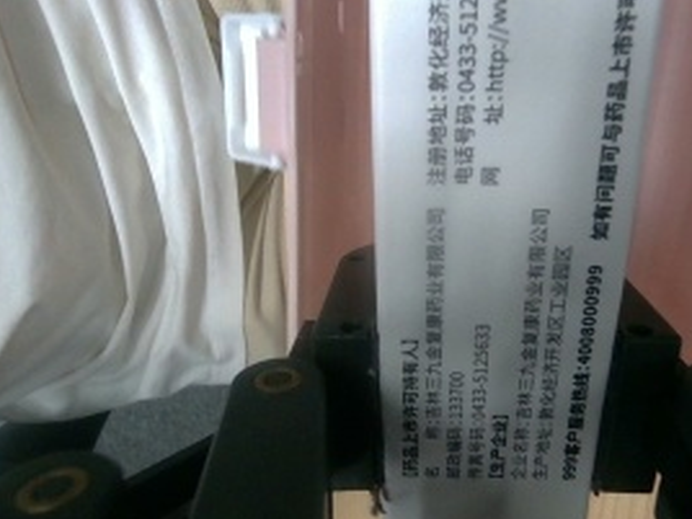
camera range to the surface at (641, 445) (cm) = 7.5
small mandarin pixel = Not in view
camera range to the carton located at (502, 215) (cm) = 6.4
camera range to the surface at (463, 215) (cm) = 6.5
